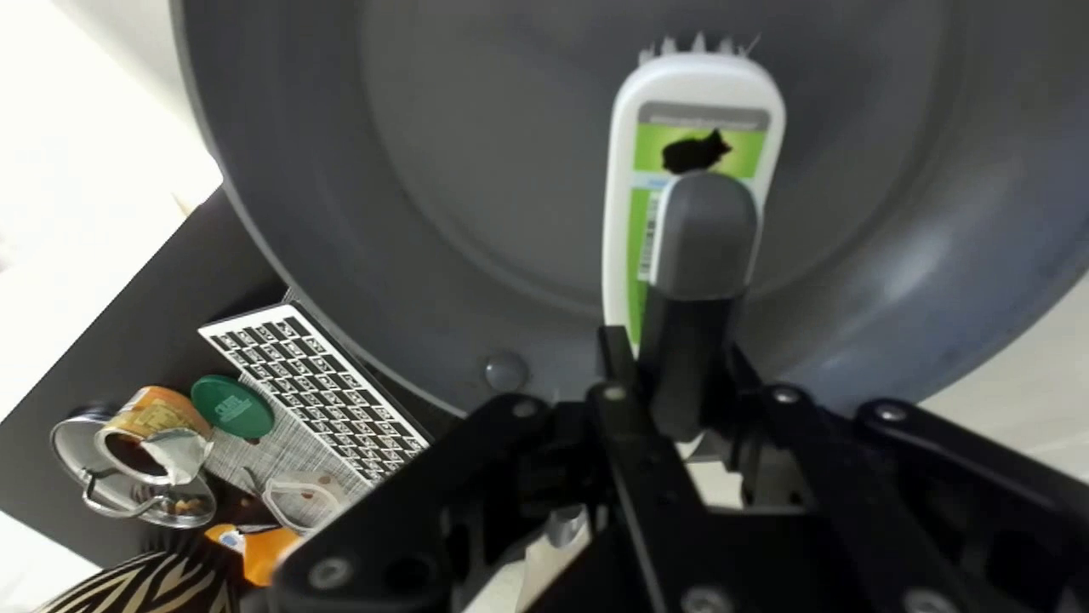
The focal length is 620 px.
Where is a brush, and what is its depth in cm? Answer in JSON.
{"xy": [655, 145], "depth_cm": 15.0}
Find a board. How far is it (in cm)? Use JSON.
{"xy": [316, 383], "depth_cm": 54.2}
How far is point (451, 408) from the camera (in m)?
0.205
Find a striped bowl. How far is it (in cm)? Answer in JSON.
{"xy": [145, 587], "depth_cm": 86.1}
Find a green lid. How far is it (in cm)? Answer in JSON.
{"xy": [230, 406], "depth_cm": 65.9}
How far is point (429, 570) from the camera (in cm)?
8.5
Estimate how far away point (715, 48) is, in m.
0.167
